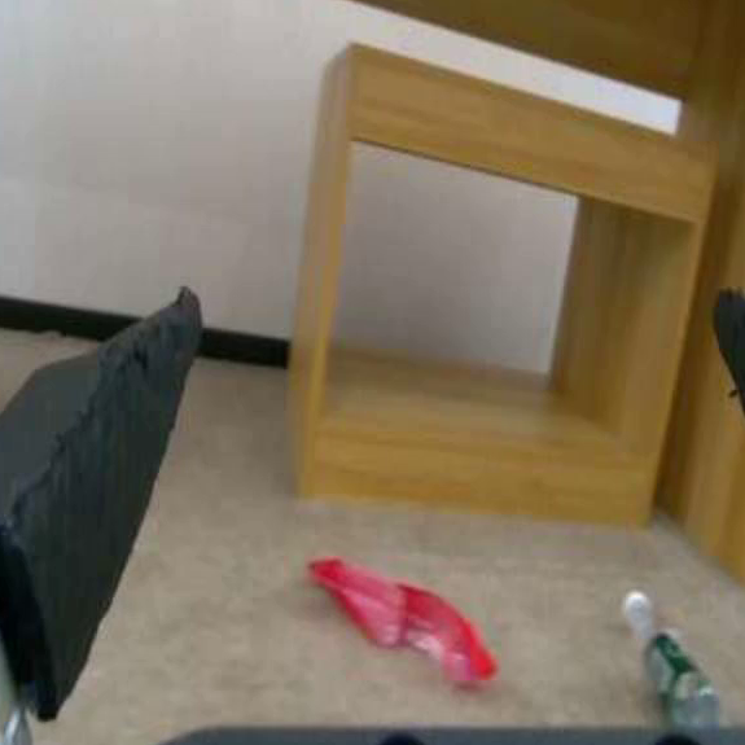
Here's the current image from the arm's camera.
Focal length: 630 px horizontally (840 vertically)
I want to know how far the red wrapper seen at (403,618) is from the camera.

I'd say 26.2 in.

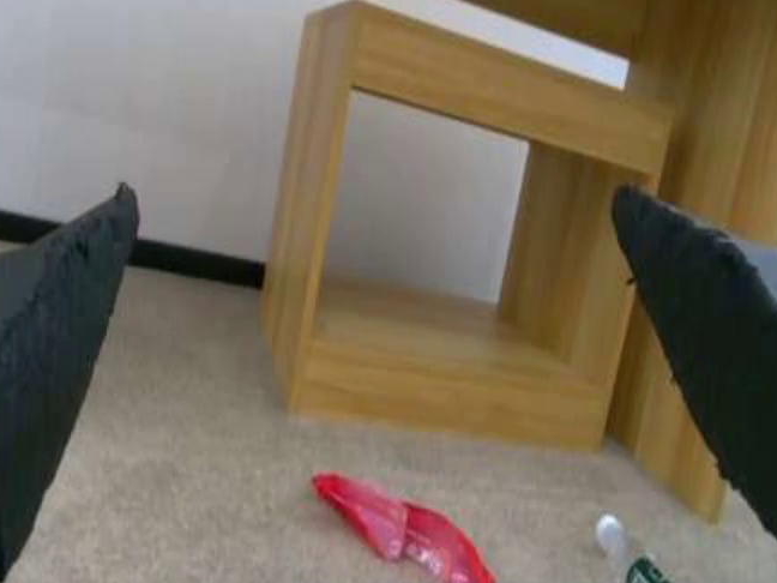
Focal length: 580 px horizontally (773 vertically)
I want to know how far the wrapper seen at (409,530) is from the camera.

I'd say 26.4 in.

